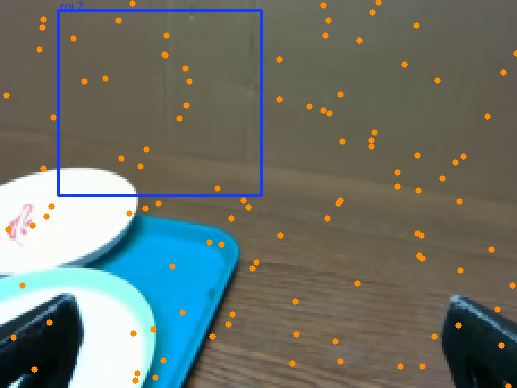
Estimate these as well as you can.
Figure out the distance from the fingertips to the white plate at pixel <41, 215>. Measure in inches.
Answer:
Close to 17 in.
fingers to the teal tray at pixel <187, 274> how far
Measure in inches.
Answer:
Something like 12 in.
